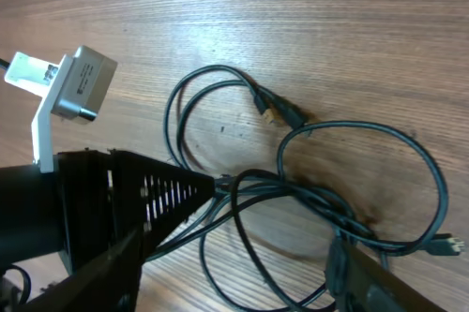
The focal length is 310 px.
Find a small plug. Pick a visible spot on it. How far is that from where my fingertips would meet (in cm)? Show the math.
Where the fingertips would meet: at (238, 254), depth ≈ 9.5 cm
Small plug: at (445, 245), depth ≈ 22.8 cm
Ahead = object depth − fingertip depth = 22.8 − 9.5 = 13.3 cm
Right of the fingertips ≈ 15.6 cm
Down from the fingertips ≈ 4.3 cm
Distance = √(ahead² + right² + down²) = √(13.3² + 15.6² + 4.3²) = 20.9 cm
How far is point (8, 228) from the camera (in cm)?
15.7
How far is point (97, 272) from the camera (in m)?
0.068
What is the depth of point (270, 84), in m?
0.311
